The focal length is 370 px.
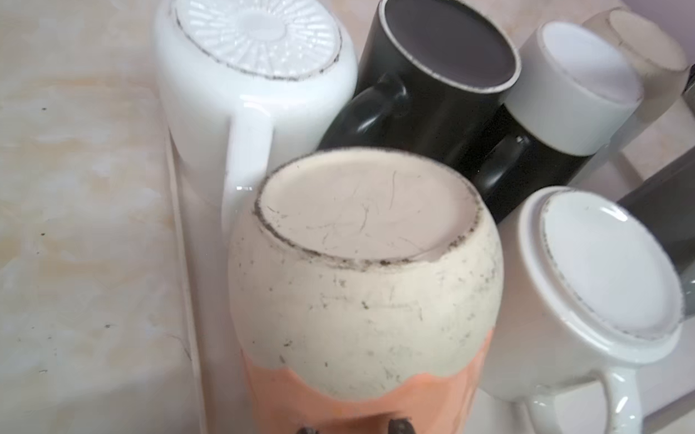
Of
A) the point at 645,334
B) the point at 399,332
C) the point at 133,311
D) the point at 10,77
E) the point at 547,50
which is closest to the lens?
the point at 399,332

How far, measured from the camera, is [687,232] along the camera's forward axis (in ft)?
0.646

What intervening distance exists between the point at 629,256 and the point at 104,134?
11.17 inches

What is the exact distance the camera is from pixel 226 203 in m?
0.139

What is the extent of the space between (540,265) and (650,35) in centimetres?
24.0

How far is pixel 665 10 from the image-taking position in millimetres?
625

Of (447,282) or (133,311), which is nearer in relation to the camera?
(447,282)

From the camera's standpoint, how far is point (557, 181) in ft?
0.766

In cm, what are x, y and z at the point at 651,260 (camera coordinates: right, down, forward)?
(13.8, 1.9, 16.8)

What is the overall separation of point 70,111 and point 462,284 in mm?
248

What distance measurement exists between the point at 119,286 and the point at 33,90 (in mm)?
136

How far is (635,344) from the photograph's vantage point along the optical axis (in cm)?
14.4

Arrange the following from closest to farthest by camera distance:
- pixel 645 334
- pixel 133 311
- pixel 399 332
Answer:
pixel 399 332 < pixel 645 334 < pixel 133 311

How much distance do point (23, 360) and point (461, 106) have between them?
0.722 feet

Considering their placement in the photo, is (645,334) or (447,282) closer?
(447,282)

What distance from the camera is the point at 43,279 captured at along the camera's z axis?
6.87 inches

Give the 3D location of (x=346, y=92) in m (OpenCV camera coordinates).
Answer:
(0.000, -0.053, 0.176)

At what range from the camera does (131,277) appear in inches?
7.29

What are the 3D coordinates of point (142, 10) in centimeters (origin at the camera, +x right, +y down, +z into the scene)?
(-15.6, -14.6, 29.2)

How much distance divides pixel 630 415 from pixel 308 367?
139mm

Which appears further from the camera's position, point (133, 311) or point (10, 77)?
point (10, 77)

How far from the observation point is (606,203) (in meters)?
0.182

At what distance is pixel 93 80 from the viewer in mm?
245
